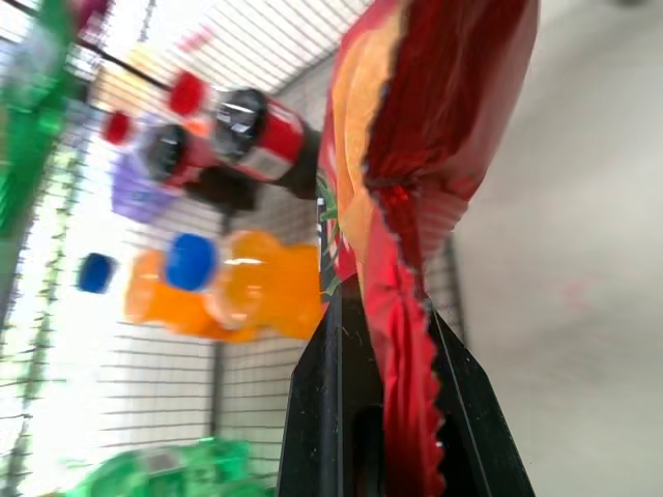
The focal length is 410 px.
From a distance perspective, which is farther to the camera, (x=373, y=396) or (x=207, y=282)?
(x=207, y=282)

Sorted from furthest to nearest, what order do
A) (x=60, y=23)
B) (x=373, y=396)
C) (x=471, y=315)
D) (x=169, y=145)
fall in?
1. (x=169, y=145)
2. (x=471, y=315)
3. (x=60, y=23)
4. (x=373, y=396)

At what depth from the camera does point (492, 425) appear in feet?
0.208

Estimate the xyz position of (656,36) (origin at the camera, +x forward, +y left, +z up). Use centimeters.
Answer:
(22.4, -18.1, 11.9)

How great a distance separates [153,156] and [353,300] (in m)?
0.330

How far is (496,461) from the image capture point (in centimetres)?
5.8

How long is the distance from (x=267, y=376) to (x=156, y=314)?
12.1cm

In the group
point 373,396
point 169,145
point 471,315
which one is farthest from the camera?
point 169,145

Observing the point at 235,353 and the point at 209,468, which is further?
the point at 235,353

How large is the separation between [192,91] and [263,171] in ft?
0.240

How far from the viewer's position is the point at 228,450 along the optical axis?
335mm

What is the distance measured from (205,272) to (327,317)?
0.506 feet

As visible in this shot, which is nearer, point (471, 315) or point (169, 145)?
point (471, 315)

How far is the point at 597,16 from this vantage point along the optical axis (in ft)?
0.817

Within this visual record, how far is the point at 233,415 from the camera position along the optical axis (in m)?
0.395

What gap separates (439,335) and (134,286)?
285mm

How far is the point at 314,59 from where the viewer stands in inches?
16.93

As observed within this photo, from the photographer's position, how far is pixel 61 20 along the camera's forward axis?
196 mm

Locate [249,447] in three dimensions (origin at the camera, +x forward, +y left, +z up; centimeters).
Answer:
(36.8, 7.4, -17.9)

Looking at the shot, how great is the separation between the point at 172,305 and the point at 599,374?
0.278 m

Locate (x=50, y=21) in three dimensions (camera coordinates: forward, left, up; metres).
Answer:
(0.199, 0.138, 0.113)

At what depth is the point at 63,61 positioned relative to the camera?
0.624 feet

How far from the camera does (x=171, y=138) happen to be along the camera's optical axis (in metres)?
0.345
